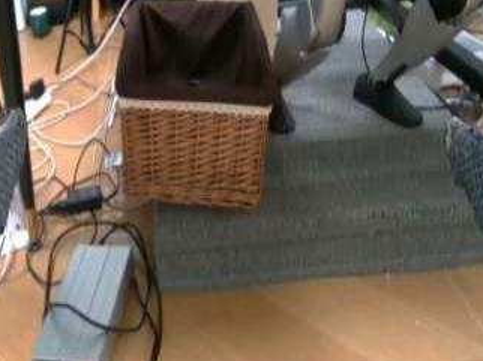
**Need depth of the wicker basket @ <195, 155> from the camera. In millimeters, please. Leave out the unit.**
999

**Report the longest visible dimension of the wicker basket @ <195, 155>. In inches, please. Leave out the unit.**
11.3

